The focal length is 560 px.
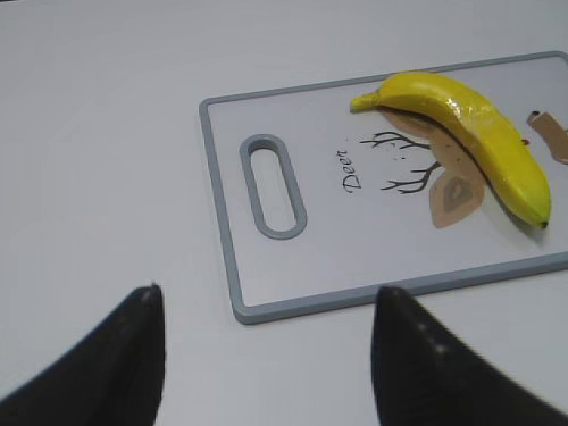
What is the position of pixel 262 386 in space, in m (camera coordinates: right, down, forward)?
(-0.013, 0.107, 0.352)

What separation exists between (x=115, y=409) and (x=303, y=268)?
316mm

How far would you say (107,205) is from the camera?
0.44 m

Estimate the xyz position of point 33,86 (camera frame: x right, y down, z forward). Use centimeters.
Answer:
(-24.5, -12.3, 53.1)

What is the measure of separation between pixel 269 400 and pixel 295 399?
1.6 centimetres

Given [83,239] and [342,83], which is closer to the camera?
[83,239]

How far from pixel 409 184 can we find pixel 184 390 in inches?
9.01

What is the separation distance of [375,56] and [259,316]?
30.9 cm

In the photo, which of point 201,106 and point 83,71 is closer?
point 201,106

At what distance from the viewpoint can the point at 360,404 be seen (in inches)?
13.65

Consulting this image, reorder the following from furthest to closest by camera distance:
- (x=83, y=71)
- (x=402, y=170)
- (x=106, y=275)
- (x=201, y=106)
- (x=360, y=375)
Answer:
(x=83, y=71)
(x=201, y=106)
(x=402, y=170)
(x=106, y=275)
(x=360, y=375)

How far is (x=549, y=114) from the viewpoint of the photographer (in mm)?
496

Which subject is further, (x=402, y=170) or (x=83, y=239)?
(x=402, y=170)

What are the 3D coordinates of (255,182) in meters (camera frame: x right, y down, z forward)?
(-0.023, -0.025, 0.449)

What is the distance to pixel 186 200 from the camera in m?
0.44

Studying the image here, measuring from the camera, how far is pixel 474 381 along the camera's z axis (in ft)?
0.28

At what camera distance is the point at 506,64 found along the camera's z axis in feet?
1.77

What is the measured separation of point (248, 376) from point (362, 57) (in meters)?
0.34

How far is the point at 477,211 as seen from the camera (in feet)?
1.41

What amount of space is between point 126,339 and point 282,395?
27.3cm

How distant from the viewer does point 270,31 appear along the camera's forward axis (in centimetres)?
58.6

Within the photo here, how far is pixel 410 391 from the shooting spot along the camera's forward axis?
9.8 cm

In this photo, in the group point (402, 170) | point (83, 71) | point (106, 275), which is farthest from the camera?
point (83, 71)
